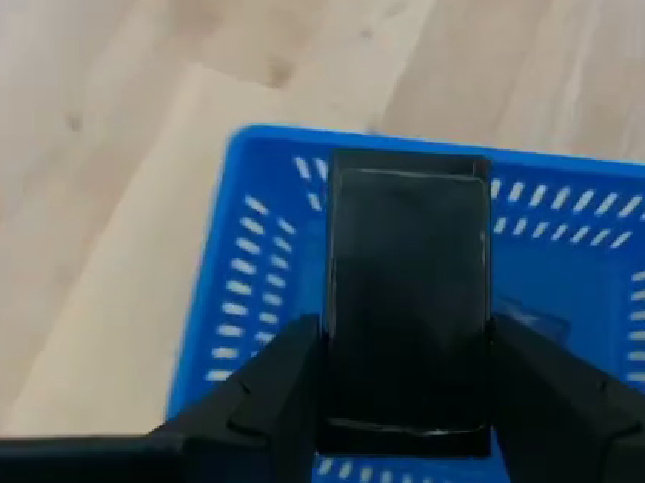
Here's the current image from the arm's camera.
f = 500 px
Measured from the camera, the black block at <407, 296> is 3.8 inches away.
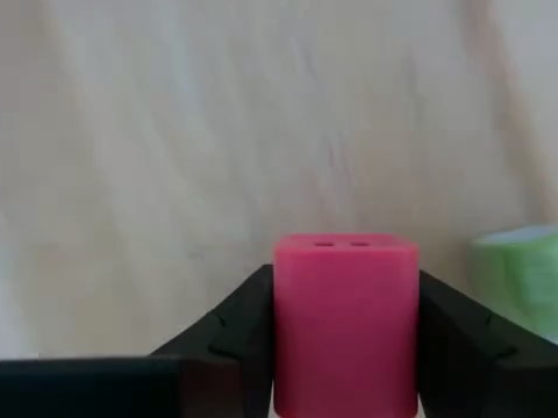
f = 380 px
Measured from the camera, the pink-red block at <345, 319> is 3.1 inches away.
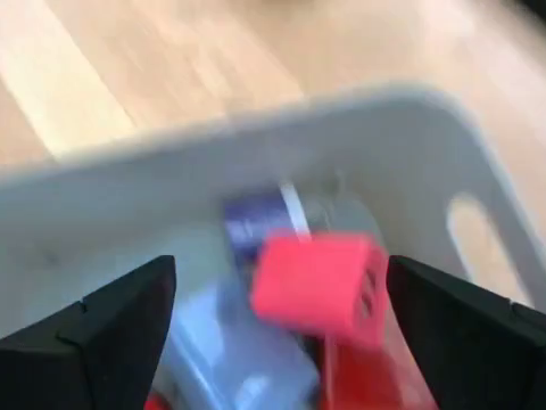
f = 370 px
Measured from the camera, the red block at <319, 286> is 4.8 inches away.
